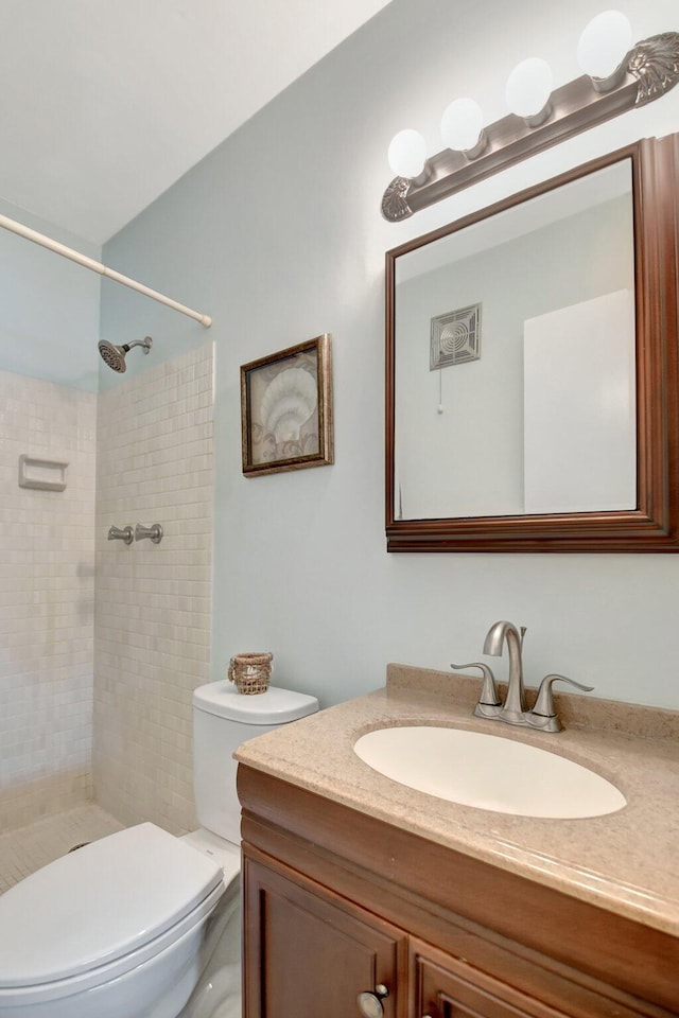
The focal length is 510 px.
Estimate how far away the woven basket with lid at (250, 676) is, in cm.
145.7
